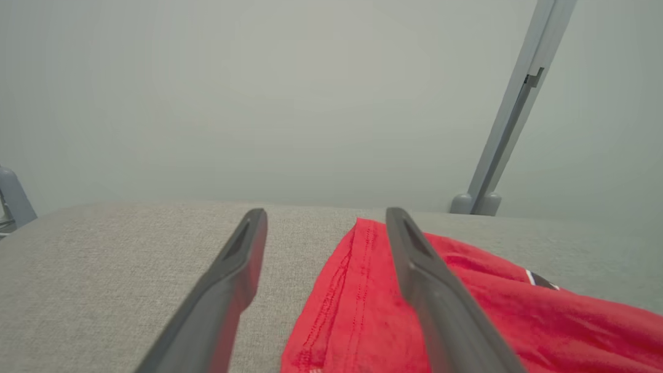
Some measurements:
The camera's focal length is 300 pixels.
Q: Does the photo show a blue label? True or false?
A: False.
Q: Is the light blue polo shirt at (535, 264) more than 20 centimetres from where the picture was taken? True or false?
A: Not in view.
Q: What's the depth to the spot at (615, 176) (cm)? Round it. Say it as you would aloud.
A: Sixty-four centimetres.
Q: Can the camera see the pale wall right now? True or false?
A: True.
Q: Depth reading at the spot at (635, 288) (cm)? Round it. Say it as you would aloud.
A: Twenty-five centimetres.
